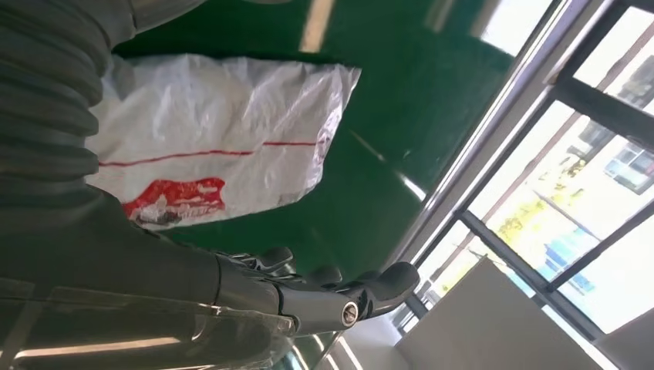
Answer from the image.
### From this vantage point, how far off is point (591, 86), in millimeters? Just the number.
2013

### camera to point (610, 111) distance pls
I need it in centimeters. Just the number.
195.4

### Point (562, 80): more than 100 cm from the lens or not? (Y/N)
Y

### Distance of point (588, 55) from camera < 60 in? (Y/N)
N

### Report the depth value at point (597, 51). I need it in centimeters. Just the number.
197.4

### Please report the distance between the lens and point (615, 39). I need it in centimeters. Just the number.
190.9

